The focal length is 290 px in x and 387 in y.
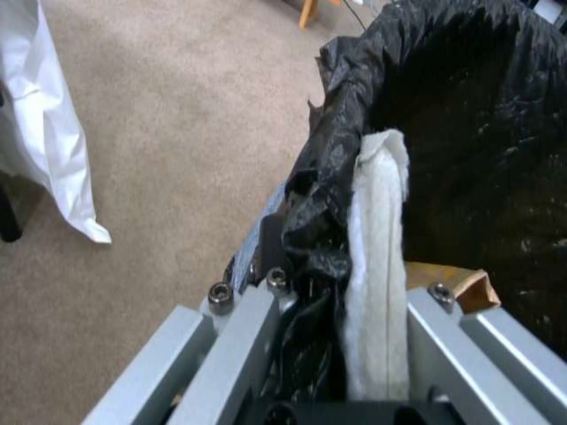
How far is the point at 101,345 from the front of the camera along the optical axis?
44.5cm

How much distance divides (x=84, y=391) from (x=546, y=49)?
0.548 metres

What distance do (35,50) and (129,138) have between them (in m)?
0.306

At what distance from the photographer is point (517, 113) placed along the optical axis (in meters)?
0.159

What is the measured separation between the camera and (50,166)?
43.1cm

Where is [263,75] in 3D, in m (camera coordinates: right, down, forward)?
(-0.075, -0.376, 1.061)

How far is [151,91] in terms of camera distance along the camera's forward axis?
806mm

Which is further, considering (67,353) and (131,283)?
(131,283)

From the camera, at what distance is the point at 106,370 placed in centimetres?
43.0

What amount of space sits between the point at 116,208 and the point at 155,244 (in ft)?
0.332

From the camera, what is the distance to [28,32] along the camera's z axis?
1.201ft

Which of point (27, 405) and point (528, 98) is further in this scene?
point (27, 405)

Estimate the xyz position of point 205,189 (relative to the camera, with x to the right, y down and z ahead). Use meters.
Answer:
(-0.184, -0.040, 0.680)

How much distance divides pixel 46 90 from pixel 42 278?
0.225 metres

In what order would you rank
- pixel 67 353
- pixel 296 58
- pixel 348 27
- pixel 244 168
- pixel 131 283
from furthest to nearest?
pixel 348 27
pixel 296 58
pixel 244 168
pixel 131 283
pixel 67 353

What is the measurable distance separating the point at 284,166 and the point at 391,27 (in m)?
0.712

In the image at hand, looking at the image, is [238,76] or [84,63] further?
[238,76]

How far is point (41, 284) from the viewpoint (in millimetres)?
462

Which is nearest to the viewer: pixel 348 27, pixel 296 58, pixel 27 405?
pixel 27 405

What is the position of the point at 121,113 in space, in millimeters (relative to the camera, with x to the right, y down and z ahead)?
(-405, -185, 723)

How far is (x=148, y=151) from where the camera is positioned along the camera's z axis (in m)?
0.686

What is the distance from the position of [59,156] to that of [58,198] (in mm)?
49

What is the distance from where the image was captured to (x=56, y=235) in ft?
1.673
